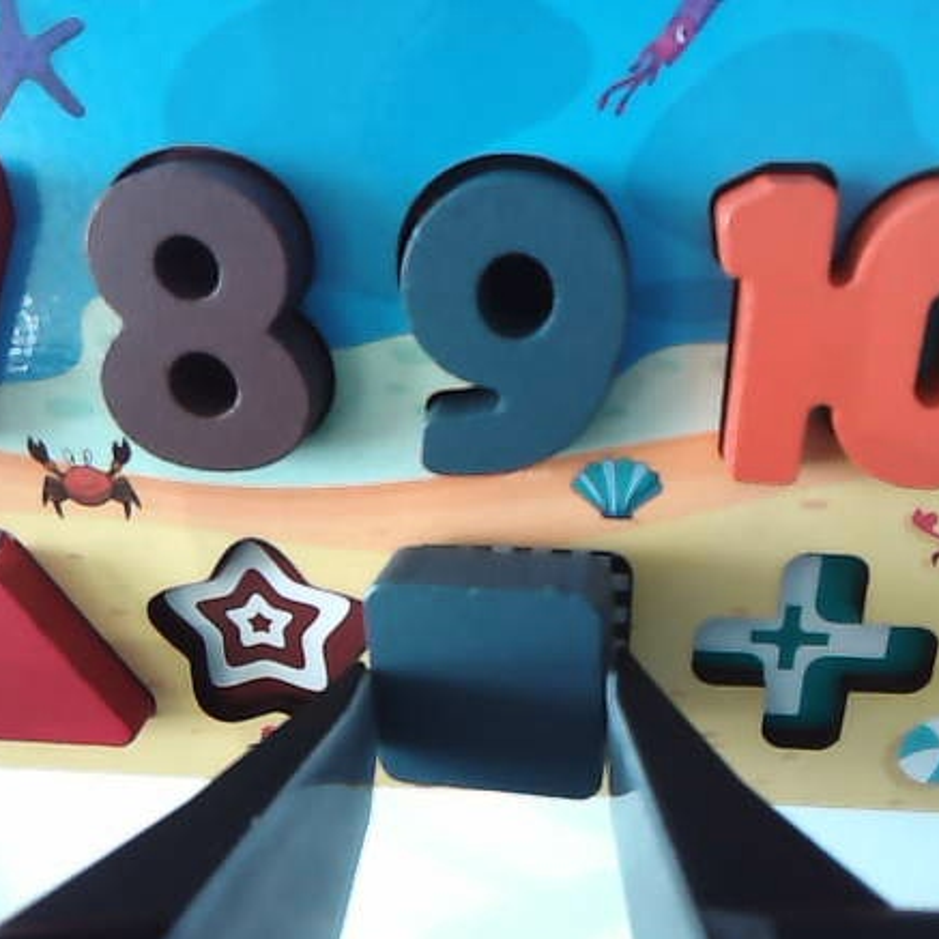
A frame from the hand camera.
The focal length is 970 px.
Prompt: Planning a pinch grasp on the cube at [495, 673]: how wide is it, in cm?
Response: 3.0

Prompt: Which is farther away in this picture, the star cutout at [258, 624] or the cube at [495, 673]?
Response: star cutout

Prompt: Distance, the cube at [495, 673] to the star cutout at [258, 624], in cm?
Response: 5.2

